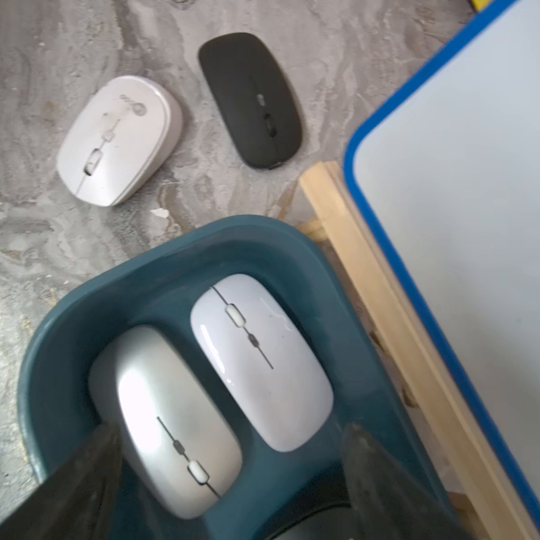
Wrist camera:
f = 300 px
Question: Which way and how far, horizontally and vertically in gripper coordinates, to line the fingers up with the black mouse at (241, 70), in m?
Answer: right 0.006 m; up 0.111 m

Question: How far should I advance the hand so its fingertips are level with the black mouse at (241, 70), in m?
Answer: roughly 0.215 m

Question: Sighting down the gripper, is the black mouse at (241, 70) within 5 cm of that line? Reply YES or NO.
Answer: NO

